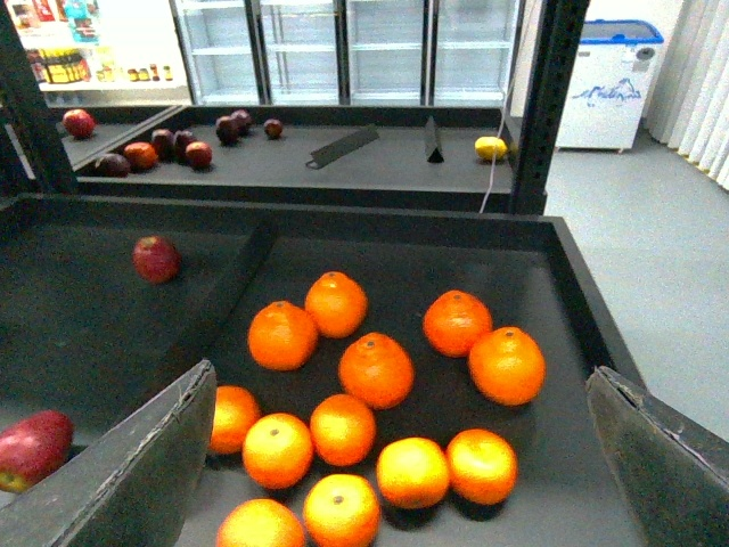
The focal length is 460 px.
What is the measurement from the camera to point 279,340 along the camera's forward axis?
610 mm

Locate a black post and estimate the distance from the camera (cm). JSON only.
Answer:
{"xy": [548, 103], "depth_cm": 80.5}

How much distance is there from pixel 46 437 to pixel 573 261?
0.79m

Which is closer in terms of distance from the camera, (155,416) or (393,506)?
(155,416)

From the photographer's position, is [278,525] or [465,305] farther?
[465,305]

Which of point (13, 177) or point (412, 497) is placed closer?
point (412, 497)

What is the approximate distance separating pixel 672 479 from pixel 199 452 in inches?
3.40

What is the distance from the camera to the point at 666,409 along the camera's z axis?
8.2 centimetres

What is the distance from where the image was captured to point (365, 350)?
56.3 centimetres

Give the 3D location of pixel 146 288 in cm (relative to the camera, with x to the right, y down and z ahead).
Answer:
(-40.6, 1.8, 83.9)

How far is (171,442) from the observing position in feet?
0.26

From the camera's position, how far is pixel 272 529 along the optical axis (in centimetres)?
39.7

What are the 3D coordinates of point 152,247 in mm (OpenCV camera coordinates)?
(-390, -57, 827)

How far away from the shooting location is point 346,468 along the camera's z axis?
510mm

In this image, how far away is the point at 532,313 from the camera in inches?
29.39

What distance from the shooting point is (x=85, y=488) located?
64mm

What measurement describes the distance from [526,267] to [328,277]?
1.314 ft

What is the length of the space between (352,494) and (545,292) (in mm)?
525

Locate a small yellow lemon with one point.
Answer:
(492,147)
